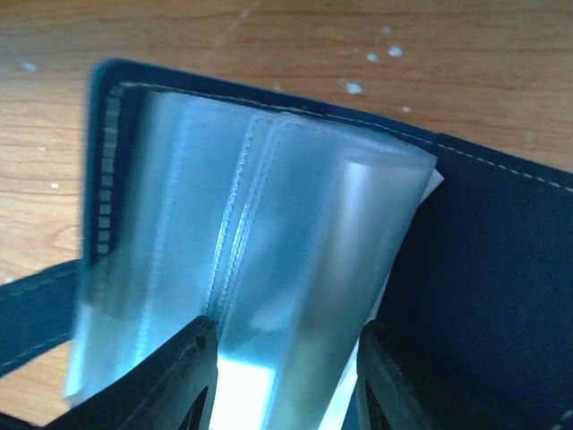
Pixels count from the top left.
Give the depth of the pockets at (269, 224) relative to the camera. Approx. 8.2 cm
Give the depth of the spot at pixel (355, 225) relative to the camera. Approx. 7.6 cm
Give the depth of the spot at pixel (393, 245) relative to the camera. Approx. 8.3 cm
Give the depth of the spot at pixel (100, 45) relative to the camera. Approx. 13.1 cm
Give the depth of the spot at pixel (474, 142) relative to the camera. Approx. 10.2 cm
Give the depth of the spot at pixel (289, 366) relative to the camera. Approx. 8.8 cm
